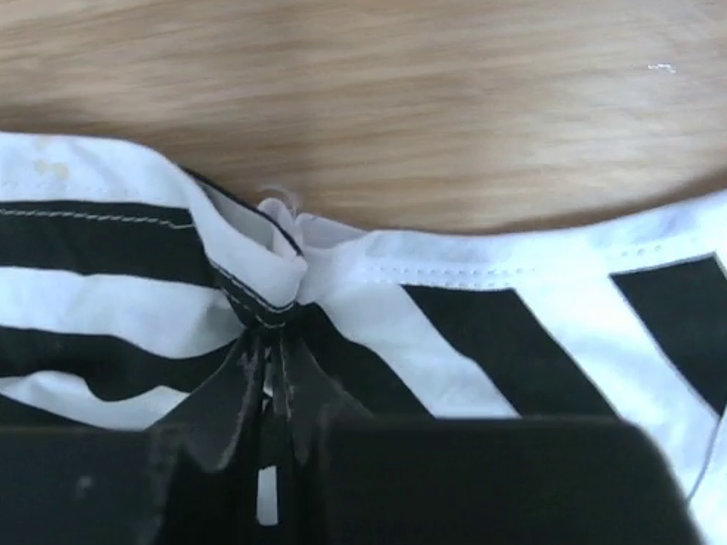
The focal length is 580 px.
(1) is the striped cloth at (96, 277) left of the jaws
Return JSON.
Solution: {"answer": true}
